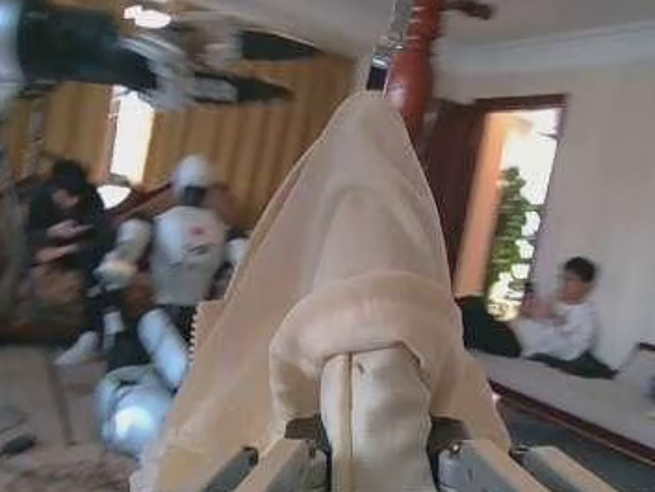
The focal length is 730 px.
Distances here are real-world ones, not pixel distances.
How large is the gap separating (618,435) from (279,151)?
11.143 ft

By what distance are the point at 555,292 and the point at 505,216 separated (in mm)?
1197

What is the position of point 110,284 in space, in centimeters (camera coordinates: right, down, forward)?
(-79.5, 14.3, 266.7)

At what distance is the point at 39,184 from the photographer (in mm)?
3858

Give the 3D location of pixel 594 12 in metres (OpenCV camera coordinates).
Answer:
(1.604, -1.405, 4.364)

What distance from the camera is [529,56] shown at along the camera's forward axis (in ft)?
17.352

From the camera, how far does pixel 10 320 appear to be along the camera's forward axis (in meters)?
3.645

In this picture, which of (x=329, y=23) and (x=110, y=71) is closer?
(x=110, y=71)

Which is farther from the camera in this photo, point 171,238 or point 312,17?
point 312,17

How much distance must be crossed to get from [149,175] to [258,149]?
89.8cm

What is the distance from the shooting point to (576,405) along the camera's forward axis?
11.596 ft

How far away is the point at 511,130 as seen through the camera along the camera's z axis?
555.4 cm

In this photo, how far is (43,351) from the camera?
3.755 m

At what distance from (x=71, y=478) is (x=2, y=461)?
237 mm

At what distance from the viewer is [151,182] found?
520.8 cm

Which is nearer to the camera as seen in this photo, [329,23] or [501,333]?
[501,333]

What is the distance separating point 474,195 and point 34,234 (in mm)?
3339

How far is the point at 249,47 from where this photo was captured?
51.8cm

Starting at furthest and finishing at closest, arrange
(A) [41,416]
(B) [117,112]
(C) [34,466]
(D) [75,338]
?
(B) [117,112] → (D) [75,338] → (A) [41,416] → (C) [34,466]

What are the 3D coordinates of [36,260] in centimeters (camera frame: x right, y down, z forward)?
(-148.3, 7.6, 370.4)

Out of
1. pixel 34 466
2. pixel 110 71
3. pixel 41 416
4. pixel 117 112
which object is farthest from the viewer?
pixel 117 112

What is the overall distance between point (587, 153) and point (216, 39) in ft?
14.945

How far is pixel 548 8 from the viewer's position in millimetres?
4455
